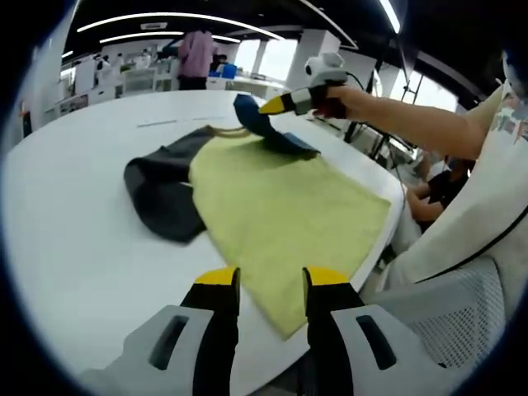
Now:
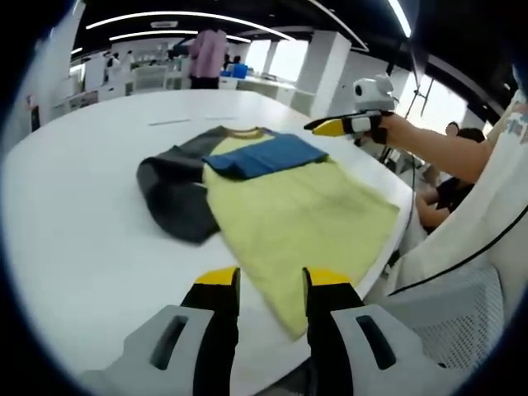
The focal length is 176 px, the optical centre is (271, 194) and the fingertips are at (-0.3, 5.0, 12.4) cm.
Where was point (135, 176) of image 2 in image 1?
[122, 177]
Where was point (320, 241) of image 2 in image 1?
[309, 238]
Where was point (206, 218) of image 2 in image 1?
[192, 217]
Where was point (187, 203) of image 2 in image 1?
[174, 203]
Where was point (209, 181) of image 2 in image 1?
[196, 180]
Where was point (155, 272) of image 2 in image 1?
[144, 272]
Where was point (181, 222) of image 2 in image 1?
[168, 222]
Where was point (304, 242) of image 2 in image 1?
[293, 239]
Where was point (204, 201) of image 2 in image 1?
[190, 200]
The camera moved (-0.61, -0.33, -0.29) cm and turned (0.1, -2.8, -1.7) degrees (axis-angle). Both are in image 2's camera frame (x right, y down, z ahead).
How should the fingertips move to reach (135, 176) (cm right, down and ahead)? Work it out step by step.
Match in image 1: (122, 177)
Lens distortion: too large to triangulate
Depth by eye ≈ 22.4 cm
Right of the camera ≈ -22.3 cm
Down from the camera ≈ -3.0 cm
From the fingertips = (right, down, depth) - fingertips = (-22.3, -3.0, 22.4) - (-0.3, 5.0, 12.4) = (-22.0, -8.0, 10.0) cm
Between the fingers? no
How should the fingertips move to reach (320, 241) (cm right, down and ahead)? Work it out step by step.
Match in image 1: (309, 238)
Lens distortion: small
Corrected for the turn = (309, 238) rotated by (-0.1, 2.8, 1.7) degrees = (317, 240)
Disparity in x = 317 - 320 = -3 px, too small to triangulate
Depth by eye ≈ 22.7 cm
Right of the camera ≈ 6.7 cm
Down from the camera ≈ 6.4 cm
From the fingertips = (right, down, depth) - fingertips = (6.7, 6.4, 22.7) - (-0.3, 5.0, 12.4) = (7.0, 1.4, 10.3) cm
Between the fingers? no
